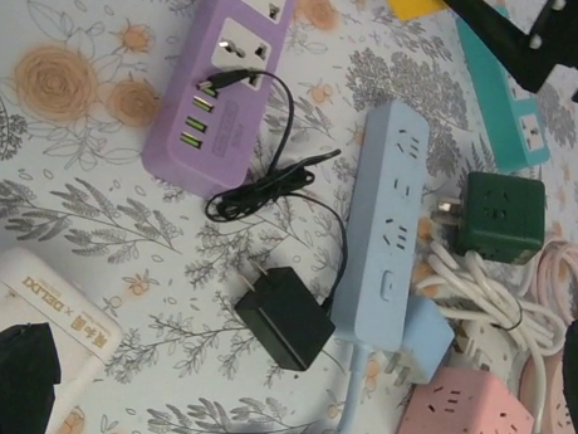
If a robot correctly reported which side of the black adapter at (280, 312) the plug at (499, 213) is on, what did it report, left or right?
right

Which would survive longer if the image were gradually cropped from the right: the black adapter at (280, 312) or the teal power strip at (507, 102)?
the black adapter

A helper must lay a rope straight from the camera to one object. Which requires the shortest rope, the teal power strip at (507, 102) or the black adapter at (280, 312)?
the black adapter

